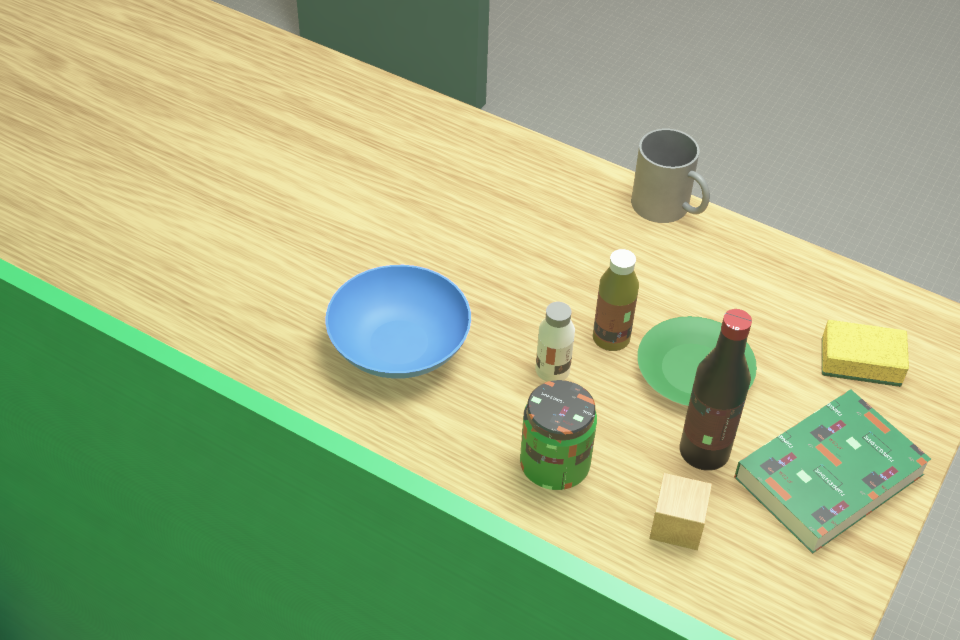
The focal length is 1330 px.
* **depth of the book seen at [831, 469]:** 1.52 metres
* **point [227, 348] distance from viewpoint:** 1.66 metres
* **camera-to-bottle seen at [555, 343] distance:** 1.58 metres
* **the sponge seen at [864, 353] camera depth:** 1.63 metres
